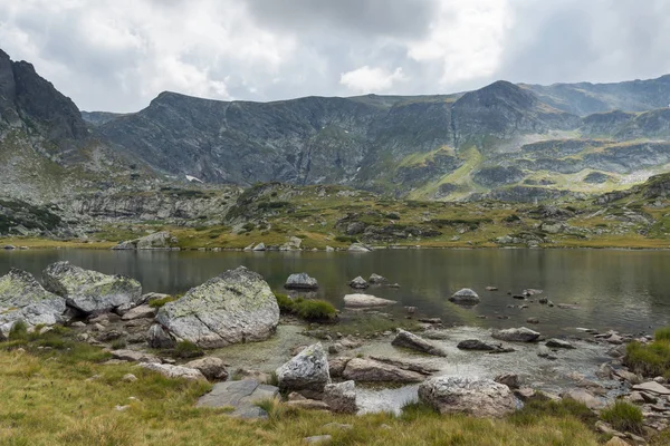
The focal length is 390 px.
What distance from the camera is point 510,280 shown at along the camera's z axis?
74.2m

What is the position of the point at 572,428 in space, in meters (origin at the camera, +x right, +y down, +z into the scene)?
(9.29, 8.06, 15.15)

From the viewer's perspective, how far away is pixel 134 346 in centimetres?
3275

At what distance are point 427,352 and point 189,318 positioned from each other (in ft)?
67.8

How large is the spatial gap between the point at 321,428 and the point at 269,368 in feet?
47.1

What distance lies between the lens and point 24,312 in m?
36.9

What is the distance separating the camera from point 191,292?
3662 centimetres

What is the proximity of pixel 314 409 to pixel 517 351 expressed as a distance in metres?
21.2

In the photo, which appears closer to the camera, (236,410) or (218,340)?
(236,410)

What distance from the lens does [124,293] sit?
1886 inches

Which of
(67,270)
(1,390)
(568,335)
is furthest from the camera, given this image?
(67,270)

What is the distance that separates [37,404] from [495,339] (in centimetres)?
3412

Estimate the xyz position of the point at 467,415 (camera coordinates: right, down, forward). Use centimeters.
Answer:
(610, 887, 1783)

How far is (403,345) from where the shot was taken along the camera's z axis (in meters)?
33.4

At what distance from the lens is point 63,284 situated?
148 ft

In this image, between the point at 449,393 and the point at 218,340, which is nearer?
the point at 449,393

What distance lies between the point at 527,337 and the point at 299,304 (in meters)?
24.8

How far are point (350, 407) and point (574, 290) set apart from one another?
56700 mm

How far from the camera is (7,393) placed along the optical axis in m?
16.8

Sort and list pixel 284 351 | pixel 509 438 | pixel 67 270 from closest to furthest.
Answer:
pixel 509 438 → pixel 284 351 → pixel 67 270

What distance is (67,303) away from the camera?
43.6 metres

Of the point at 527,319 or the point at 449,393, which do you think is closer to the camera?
the point at 449,393

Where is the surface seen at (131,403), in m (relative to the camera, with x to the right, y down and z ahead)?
(-9.07, 8.02, 17.22)
